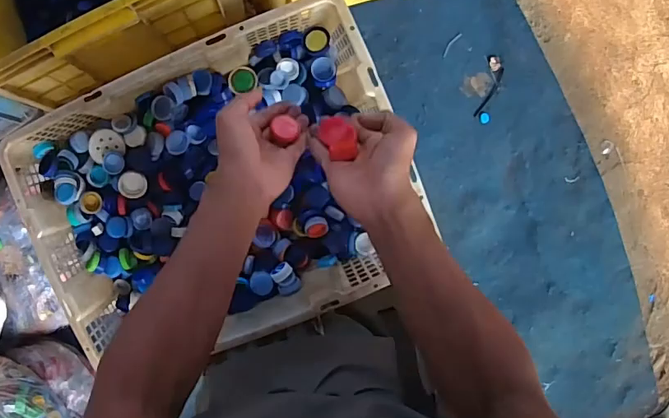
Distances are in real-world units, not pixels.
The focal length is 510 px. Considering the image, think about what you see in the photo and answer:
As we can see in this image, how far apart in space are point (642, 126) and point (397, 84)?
90.9cm

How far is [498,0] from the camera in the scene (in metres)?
1.435

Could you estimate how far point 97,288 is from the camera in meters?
0.650

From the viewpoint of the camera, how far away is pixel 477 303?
1.378 ft

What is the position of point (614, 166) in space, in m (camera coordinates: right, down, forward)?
(0.931, -0.107, 1.477)

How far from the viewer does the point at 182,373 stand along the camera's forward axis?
38.7 centimetres

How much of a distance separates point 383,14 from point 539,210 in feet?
2.448

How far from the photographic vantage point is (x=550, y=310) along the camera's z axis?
4.744 ft

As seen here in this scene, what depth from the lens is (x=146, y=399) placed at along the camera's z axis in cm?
35.3

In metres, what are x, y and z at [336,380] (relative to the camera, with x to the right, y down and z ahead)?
(0.006, 0.172, 0.487)

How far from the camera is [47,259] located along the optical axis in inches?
22.37

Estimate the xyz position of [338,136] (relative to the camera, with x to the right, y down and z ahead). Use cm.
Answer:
(0.5, -7.7, 54.0)

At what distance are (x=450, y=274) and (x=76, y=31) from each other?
18.91 inches

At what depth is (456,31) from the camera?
1413mm

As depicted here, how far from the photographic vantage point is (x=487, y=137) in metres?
1.455

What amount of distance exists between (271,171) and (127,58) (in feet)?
1.223
